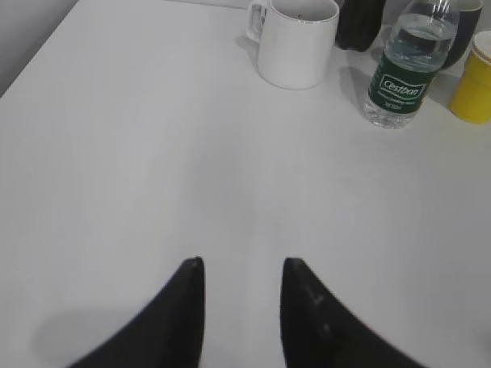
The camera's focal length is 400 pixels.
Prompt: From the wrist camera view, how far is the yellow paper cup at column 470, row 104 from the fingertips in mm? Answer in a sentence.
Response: Measured at the fingertips, my distance to the yellow paper cup at column 470, row 104 is 445 mm.

